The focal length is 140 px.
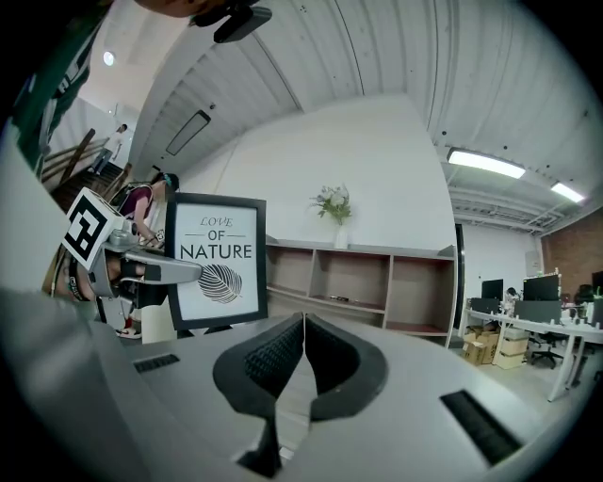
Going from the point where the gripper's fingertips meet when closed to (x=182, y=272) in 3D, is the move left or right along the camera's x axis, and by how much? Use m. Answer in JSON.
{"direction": "left", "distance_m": 0.150}

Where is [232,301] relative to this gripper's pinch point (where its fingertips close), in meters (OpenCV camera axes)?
(-0.101, 0.041, 0.088)

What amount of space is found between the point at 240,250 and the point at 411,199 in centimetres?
42.2

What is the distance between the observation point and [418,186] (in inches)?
12.43

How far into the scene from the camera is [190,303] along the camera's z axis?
0.163 metres

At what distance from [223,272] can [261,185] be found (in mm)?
415

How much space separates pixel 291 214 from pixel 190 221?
0.976 ft

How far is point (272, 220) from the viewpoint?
460mm

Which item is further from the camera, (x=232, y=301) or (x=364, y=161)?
(x=364, y=161)

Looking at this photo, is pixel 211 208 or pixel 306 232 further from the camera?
pixel 306 232

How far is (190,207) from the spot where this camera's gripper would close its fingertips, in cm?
20.0

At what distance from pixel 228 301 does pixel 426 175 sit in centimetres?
55.3

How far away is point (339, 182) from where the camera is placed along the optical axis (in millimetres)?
401

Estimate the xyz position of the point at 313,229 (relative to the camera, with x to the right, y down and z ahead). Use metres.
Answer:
(0.030, -0.032, 0.401)

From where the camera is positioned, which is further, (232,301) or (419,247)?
(419,247)

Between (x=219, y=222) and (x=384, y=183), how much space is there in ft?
1.353

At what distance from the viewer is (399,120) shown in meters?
0.366

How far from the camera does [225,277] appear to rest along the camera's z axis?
19.6 cm

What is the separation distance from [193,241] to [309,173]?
0.393m

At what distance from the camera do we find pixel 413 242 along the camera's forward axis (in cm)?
29.8

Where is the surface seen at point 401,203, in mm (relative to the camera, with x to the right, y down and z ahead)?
(263, -97, 328)

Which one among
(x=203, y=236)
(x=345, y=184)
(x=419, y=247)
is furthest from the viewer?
(x=345, y=184)

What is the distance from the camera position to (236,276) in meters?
0.205

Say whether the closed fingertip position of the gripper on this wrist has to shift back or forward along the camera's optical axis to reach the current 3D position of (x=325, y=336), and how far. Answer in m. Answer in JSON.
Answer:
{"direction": "back", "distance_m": 0.030}

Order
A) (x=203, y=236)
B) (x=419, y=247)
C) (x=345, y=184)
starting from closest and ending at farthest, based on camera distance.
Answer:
(x=203, y=236) → (x=419, y=247) → (x=345, y=184)

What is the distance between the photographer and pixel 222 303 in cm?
18.7

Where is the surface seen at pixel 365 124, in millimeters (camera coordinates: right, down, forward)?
(228, -424, 411)
